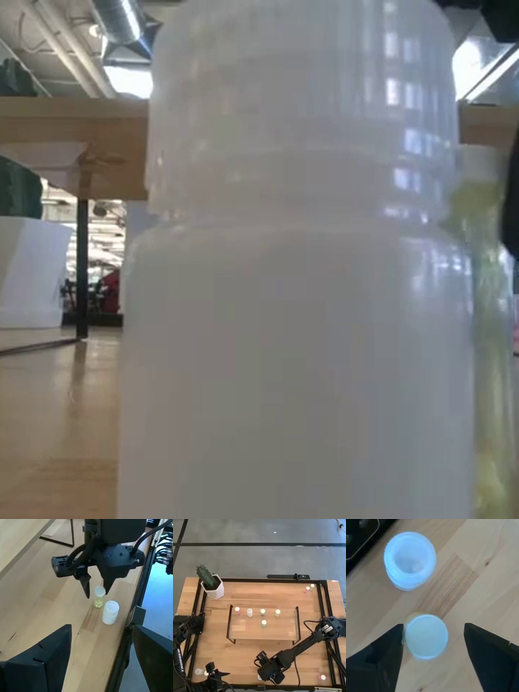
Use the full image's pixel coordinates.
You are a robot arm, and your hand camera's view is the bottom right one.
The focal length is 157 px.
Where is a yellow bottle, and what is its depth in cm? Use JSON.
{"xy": [426, 636], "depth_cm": 9.1}
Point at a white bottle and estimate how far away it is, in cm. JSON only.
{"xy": [409, 559], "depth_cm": 8.9}
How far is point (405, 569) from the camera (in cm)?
8.9
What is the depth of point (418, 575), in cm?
9.1
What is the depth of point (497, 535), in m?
0.162
